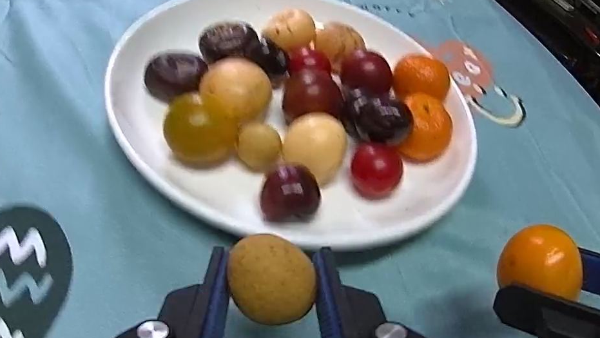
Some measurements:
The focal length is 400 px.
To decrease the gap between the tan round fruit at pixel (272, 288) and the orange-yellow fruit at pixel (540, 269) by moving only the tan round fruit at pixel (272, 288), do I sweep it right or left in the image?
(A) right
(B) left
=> A
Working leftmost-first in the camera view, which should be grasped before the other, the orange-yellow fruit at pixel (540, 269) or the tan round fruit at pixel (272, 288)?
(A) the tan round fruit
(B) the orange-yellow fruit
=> A
